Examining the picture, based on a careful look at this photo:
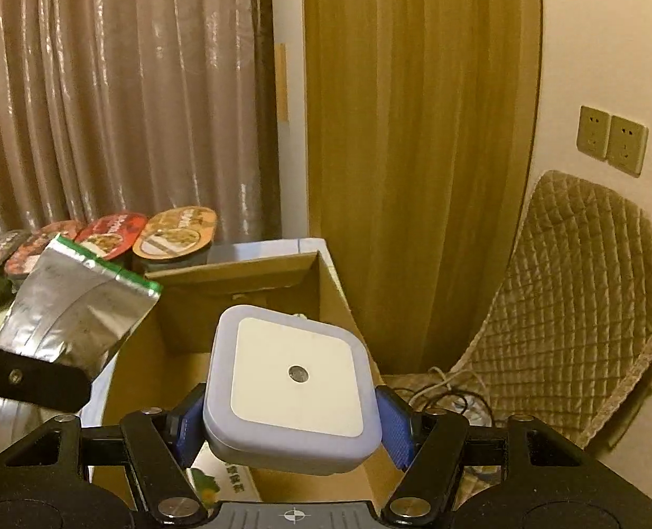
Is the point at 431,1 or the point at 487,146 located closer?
the point at 431,1

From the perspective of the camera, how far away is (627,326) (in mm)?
465

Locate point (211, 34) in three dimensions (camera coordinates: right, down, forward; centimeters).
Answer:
(-39.4, -85.7, 123.2)

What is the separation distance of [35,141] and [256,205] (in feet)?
3.158

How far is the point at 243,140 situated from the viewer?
145.3cm

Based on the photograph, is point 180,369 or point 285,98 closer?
point 180,369

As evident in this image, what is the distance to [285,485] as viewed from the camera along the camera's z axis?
0.328 metres

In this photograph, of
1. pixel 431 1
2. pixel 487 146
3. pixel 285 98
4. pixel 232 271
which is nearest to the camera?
pixel 232 271

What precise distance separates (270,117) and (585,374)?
1.325 meters

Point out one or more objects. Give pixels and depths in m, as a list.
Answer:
- box [332, 283]: 0.419 m
- square white night light [295, 382]: 0.112 m
- quilted chair [575, 303]: 0.592 m
- green-printed packet [220, 481]: 0.294 m

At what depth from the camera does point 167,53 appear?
48.90 inches

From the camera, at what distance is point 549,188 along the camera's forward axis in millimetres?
660

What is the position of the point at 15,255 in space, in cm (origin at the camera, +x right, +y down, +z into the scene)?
(-55.7, -3.0, 55.2)

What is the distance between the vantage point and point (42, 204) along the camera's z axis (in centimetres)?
133.8

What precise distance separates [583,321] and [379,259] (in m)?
0.438

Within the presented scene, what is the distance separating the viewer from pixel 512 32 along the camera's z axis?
63.3cm

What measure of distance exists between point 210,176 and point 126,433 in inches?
61.40

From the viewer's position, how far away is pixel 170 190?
4.949 feet
